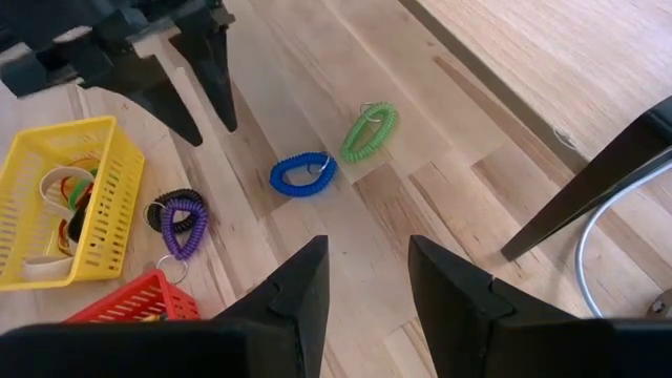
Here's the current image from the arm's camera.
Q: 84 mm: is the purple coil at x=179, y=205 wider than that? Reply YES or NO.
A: NO.
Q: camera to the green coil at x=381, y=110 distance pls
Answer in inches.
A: 12 in.
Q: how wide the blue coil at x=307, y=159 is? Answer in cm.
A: 4 cm.
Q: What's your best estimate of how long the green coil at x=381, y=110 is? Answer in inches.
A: 3 in.
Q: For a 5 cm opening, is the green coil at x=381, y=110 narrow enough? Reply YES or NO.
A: YES.
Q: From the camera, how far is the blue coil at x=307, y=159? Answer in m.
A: 0.31 m.
